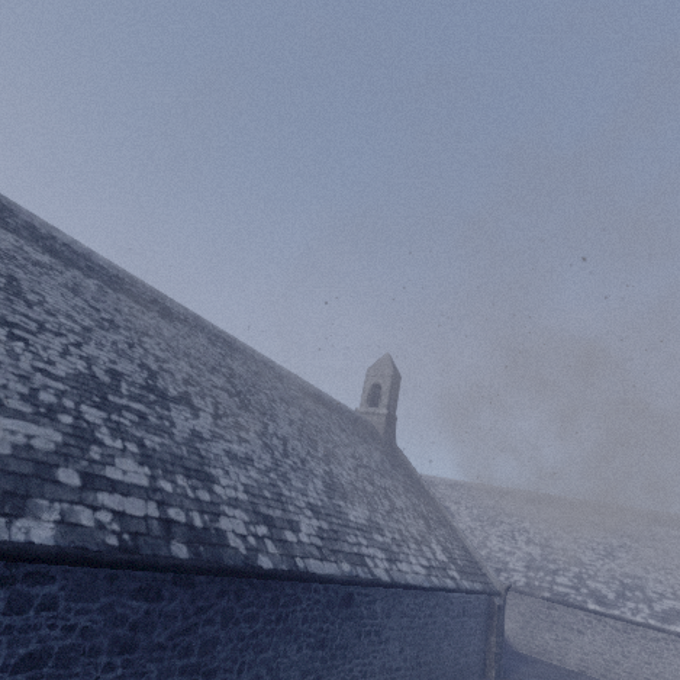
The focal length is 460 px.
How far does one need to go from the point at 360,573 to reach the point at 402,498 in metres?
8.03

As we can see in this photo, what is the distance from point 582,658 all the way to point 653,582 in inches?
224

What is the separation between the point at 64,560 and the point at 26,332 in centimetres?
425

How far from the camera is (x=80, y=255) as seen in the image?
39.2 feet

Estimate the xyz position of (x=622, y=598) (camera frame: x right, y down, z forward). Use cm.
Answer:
(1471, 1335, 2619)

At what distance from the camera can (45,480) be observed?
19.8 feet

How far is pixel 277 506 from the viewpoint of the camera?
10.5 meters

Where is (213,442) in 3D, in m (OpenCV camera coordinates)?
(-2.76, 2.20, 10.21)

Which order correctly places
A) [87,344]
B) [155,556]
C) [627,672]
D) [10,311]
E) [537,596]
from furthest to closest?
[537,596], [627,672], [87,344], [10,311], [155,556]

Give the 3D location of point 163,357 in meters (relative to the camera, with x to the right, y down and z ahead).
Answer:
(-4.43, 0.40, 11.48)

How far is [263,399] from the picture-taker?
14.8 meters

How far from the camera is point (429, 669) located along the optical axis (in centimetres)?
1475

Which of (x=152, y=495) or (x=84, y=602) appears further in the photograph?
(x=152, y=495)

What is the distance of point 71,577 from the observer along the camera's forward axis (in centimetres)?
584

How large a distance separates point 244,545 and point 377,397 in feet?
61.1

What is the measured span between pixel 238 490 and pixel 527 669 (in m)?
20.4

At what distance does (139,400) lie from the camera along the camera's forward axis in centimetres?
916

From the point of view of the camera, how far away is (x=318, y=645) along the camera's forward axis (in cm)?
1009

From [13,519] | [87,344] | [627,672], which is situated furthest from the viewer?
[627,672]

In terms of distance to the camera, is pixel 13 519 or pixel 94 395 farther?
pixel 94 395

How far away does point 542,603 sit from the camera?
89.1ft

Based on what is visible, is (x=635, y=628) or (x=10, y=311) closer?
(x=10, y=311)

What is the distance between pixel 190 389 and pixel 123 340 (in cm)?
195
